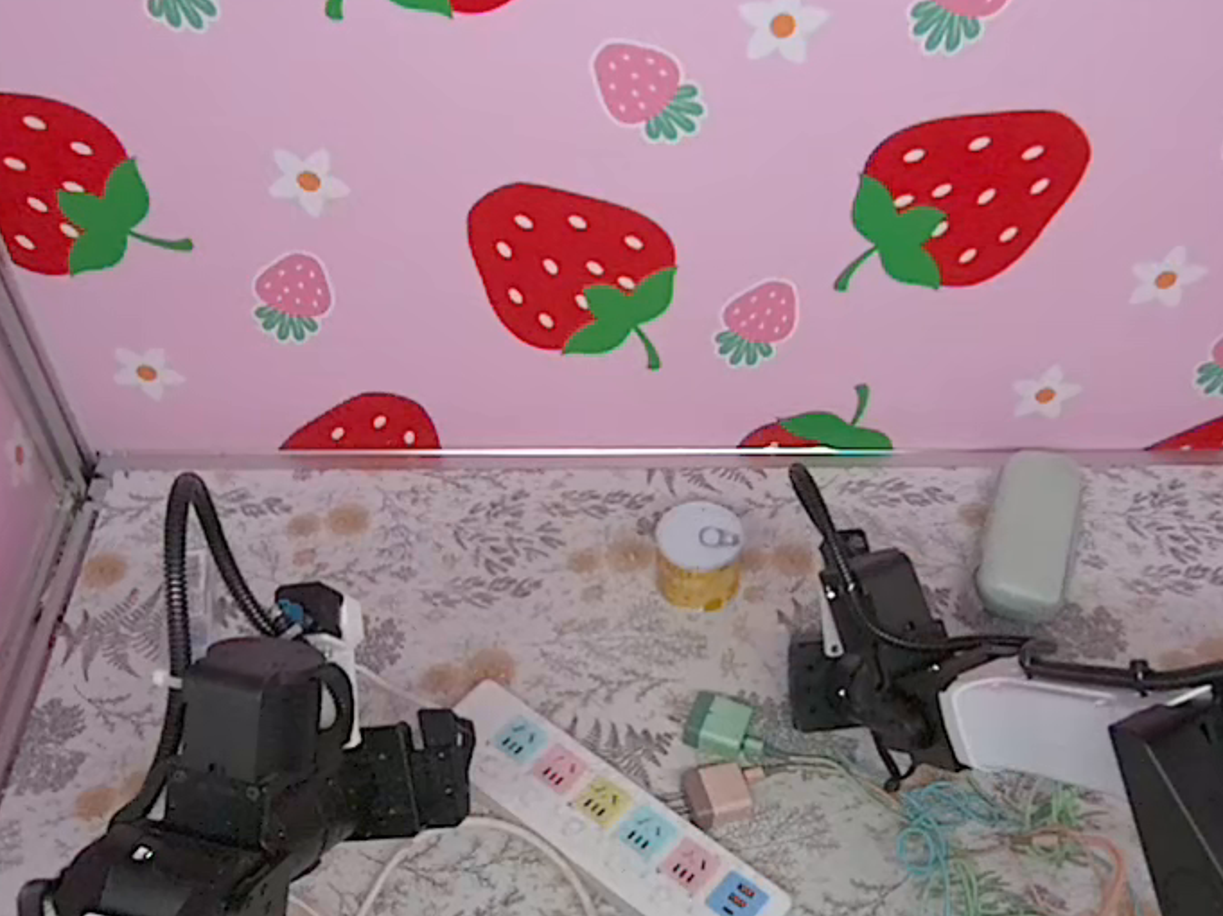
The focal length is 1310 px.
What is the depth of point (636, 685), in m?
1.085
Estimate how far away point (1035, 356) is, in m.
1.194
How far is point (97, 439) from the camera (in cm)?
125.7
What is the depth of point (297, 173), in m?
1.053
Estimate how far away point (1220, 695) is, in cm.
62.7
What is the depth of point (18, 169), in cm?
103.6
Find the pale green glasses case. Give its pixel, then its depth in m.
(1031, 519), 1.162 m
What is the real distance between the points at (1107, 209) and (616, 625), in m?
0.535
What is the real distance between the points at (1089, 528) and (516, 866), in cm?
60.5
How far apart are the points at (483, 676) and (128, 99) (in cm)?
52.4
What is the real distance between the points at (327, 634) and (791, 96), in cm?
56.7
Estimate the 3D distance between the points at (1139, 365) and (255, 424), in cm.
82.8
